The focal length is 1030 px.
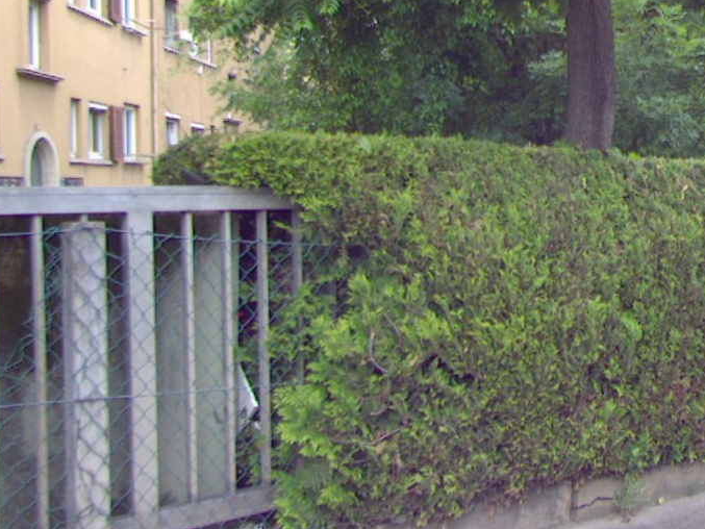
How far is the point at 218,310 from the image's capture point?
438 cm

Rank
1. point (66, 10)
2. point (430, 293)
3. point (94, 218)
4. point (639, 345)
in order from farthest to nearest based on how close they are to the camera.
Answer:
point (66, 10), point (639, 345), point (430, 293), point (94, 218)

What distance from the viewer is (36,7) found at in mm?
20120

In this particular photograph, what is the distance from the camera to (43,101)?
2015 cm

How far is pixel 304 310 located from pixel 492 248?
29.2 inches

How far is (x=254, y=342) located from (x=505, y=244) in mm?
1005

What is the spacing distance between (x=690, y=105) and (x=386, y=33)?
4.01 m

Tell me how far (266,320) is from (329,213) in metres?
0.49

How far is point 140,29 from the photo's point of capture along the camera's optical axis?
82.8 feet

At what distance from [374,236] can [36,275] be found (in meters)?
1.11

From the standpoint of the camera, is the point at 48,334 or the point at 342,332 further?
the point at 342,332

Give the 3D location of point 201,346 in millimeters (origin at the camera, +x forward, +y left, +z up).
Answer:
(3743, 508, -271)

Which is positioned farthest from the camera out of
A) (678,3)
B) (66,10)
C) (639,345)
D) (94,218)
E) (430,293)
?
(66,10)

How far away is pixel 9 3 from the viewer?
61.3 feet

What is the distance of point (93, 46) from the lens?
22.6m

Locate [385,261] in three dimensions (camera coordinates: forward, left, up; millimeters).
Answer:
(3774, -129, 8)

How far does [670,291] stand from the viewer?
4508 mm

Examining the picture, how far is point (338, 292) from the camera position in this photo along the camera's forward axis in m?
3.82

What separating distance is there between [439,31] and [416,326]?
9.69 metres

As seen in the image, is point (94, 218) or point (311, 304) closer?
point (94, 218)

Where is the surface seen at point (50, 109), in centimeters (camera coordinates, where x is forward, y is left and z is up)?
(2048, 554, 281)

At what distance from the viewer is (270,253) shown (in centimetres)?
385

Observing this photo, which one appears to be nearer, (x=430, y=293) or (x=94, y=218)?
(x=94, y=218)
